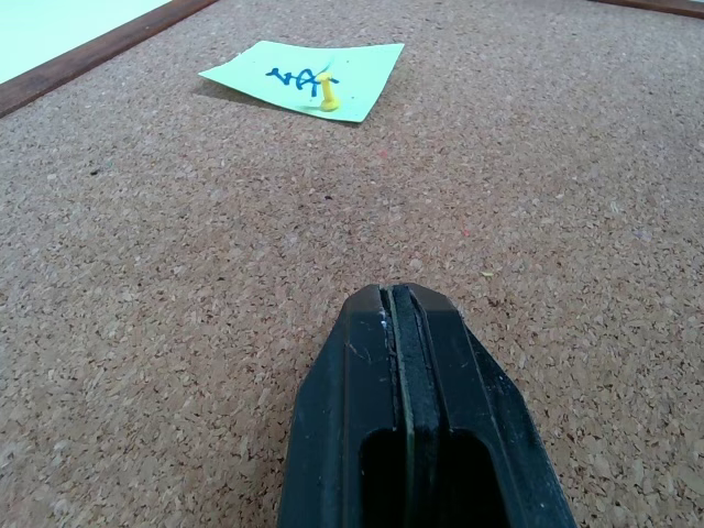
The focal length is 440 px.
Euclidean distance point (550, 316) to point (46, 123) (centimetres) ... 18.7
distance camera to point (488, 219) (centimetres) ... 13.1
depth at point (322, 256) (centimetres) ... 12.1
